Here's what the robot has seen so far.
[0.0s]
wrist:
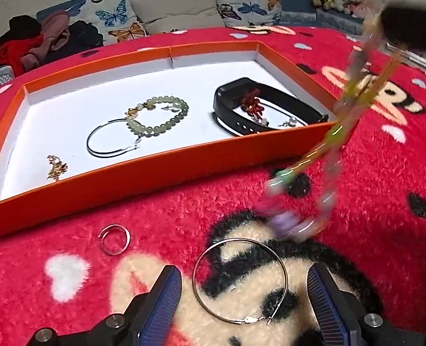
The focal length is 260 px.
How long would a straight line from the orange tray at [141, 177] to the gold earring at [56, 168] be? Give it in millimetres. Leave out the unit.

86

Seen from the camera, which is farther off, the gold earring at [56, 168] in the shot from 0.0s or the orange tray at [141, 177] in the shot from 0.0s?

gold earring

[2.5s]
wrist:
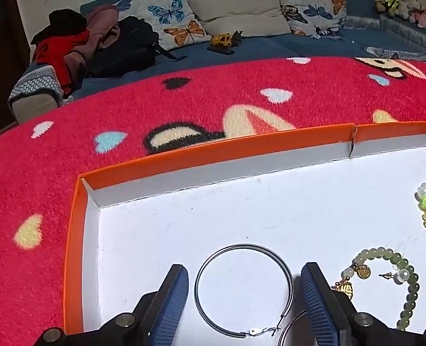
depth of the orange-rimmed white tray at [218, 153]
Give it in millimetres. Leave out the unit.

156

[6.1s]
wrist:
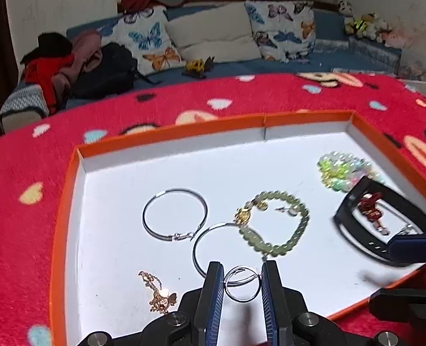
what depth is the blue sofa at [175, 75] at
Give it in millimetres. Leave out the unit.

1371

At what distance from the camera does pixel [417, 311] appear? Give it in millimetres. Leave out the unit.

74

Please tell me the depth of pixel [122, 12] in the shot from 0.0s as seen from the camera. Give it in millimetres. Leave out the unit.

1364

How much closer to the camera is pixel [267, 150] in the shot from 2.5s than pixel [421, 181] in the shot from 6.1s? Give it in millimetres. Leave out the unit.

25

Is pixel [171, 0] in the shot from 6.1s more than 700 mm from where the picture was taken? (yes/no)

Yes

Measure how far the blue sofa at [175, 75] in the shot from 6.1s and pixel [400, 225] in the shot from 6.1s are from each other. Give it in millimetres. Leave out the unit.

1379

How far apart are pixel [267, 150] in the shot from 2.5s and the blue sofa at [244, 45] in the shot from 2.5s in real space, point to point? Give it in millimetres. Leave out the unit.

1297

